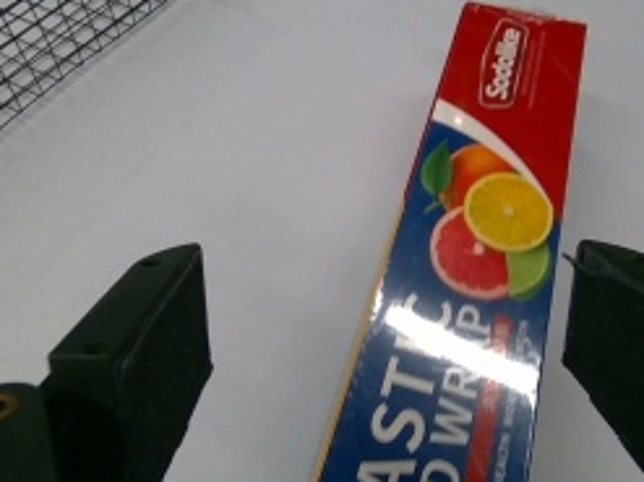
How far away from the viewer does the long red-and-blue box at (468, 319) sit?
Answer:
From the viewpoint of this photo, the long red-and-blue box at (468, 319) is 6.4 inches away.
